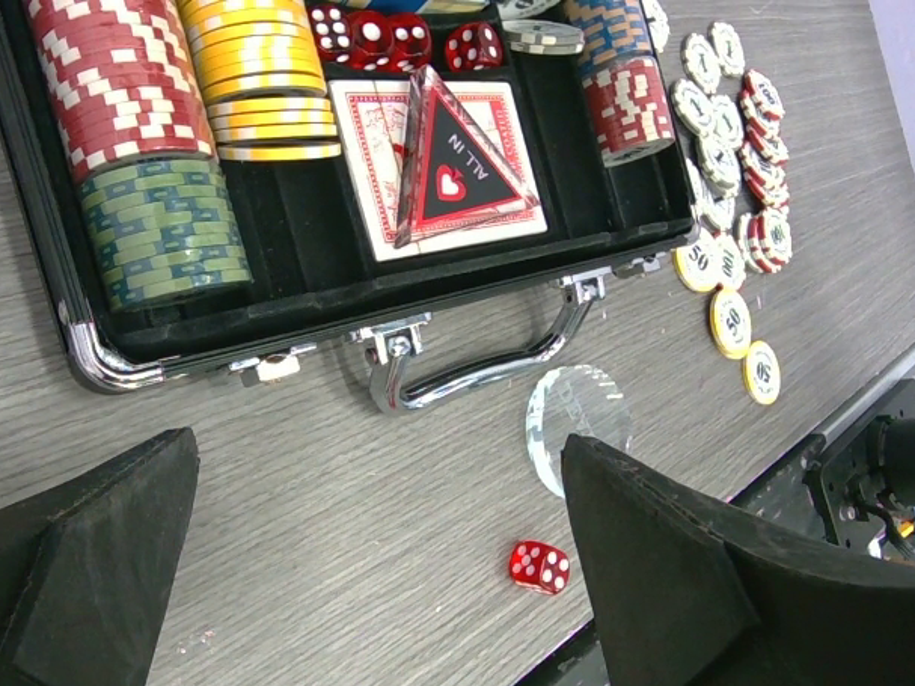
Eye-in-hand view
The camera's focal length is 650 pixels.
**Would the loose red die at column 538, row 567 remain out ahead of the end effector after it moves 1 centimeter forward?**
Yes

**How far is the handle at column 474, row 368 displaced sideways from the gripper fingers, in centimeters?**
Right by 3.9 centimeters

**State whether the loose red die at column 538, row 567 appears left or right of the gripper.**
Right

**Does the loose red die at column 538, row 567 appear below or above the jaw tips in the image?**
Below

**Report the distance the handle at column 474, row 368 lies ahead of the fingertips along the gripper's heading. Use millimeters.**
Around 89 millimeters

